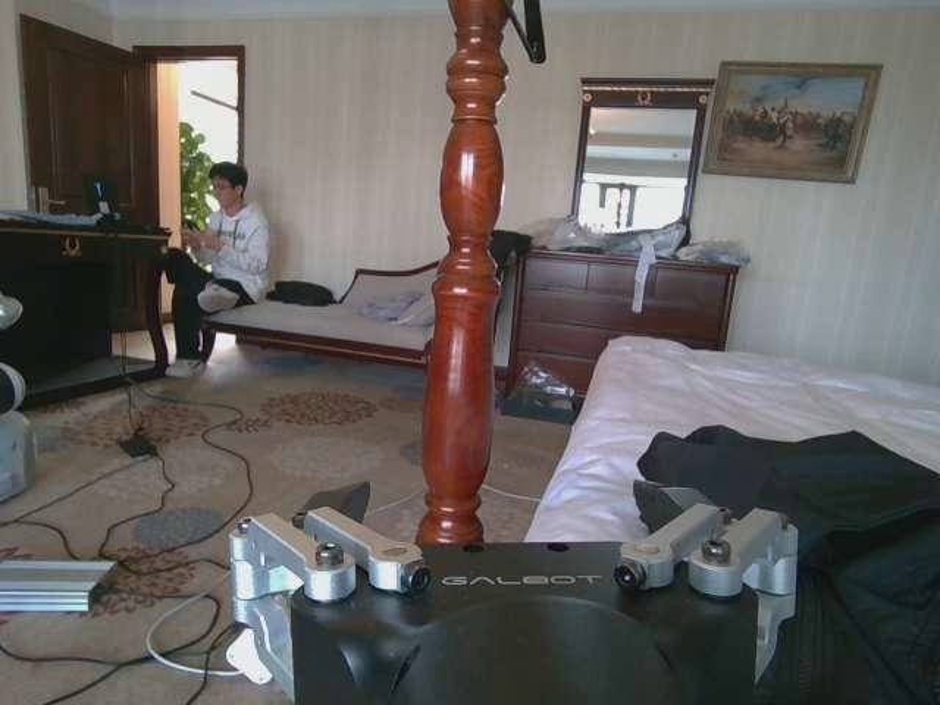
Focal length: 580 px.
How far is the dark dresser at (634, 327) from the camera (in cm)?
313.1
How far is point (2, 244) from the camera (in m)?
2.374
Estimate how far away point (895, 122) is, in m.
3.113
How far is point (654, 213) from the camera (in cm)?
345.2
